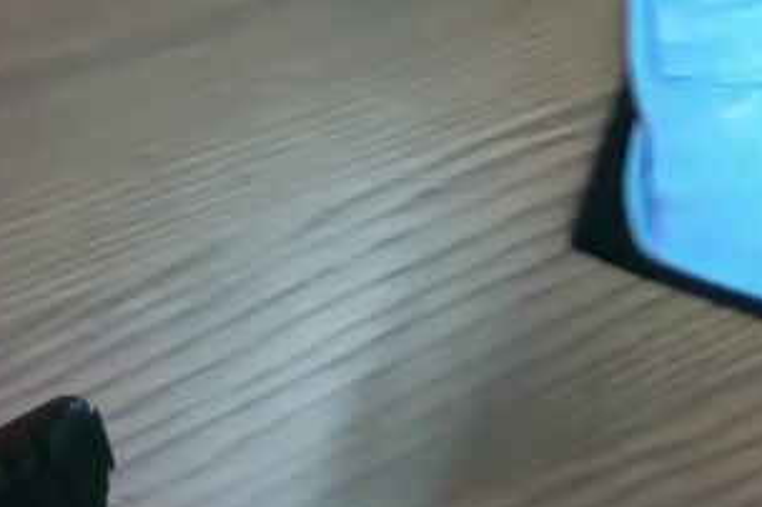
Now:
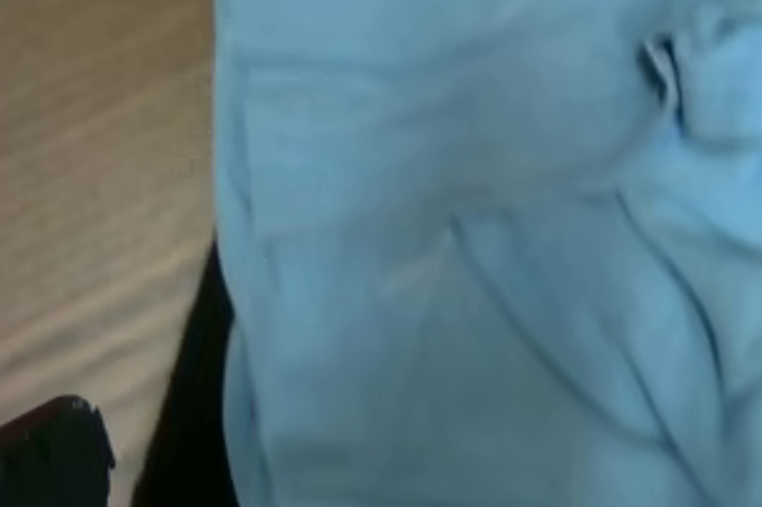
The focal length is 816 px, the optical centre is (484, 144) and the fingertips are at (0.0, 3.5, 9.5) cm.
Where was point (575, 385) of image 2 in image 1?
out of view
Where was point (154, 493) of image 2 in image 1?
[586, 213]
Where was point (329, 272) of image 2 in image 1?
[695, 103]
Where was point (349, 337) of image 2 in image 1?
[704, 141]
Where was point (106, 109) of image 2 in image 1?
[565, 2]
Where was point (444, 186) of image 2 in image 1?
out of view
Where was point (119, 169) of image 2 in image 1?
[571, 37]
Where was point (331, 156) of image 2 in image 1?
[700, 37]
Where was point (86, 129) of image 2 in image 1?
[554, 12]
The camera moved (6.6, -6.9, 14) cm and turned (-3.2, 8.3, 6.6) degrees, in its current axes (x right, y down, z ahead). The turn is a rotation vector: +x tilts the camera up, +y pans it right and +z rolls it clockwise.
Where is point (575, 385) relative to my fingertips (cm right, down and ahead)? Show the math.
Match in image 1: out of view, so can't triangulate
Depth by eye ≈ 18.9 cm
Right of the camera = (x - centre x) · depth / focal length = (575 - 484) · 18.9 / 816 = 2.1 cm
Down from the camera = (y - centre y) · depth / focal length = (385 - 144) · 18.9 / 816 = 5.6 cm
Offset = (right, down, depth) - fingertips = (2.1, 5.6, 18.9) - (0.0, 3.5, 9.5) = (2.1, 2.1, 9.4) cm
Would the fingertips close on that exact spot? no
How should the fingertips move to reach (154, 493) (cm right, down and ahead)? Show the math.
Match in image 1: (586, 213)
Lens distortion: small
With the camera's turn undone = (586, 213) rotated by (3.2, -8.3, -6.6) degrees = (472, 162)
Parallax in y = 162 - 493 = -331 px
Pixels from centre = 162 - 144 = 18 px
Depth = (focal length · move down - pixels from centre · move ahead) / parallax = (816 · (-6.9) - 18 · 14) / (-331) = (-5630.4 - 252) / (-331) = -5882.4 / (-331) = 17.8 cm
Right of the camera = (x - centre x) · depth / focal length = (154 - 484) · 17.8 / 816 = -7.2 cm
Down from the camera = (y - centre y) · depth / focal length = (493 - 144) · 17.8 / 816 = 7.6 cm
Offset = (right, down, depth) - fingertips = (-7.2, 7.6, 17.8) - (0.0, 3.5, 9.5) = (-7.2, 4.1, 8.3) cm
Would the fingertips close on that exact spot? no
